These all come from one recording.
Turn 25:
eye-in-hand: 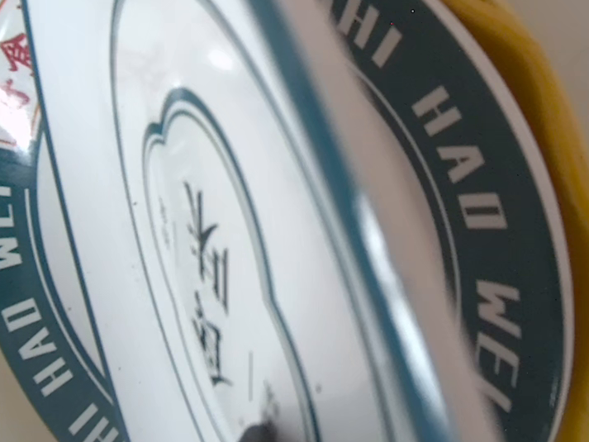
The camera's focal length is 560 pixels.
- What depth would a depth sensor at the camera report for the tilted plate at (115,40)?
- 0.114 m
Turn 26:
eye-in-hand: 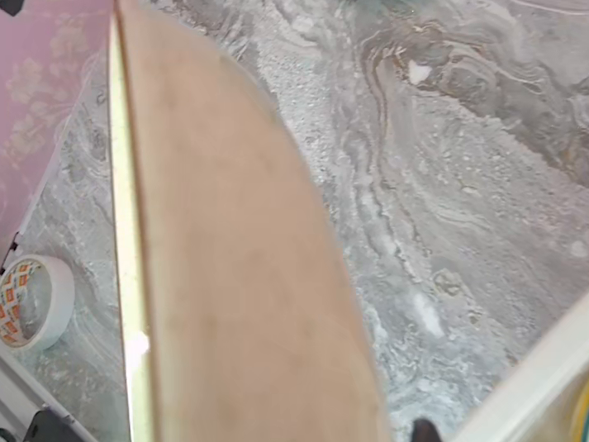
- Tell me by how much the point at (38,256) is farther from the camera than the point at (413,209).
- 0.179 m
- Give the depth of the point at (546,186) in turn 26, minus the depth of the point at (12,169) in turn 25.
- 0.195 m
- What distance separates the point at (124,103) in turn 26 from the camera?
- 0.080 m
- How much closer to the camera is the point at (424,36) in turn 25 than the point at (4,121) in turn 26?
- 0.570 m
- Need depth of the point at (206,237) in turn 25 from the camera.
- 0.106 m
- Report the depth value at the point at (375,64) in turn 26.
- 0.463 m
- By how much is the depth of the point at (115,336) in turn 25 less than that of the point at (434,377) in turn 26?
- 0.231 m
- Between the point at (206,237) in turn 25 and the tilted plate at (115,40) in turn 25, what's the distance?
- 0.043 m
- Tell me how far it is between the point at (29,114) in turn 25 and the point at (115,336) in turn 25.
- 0.067 m
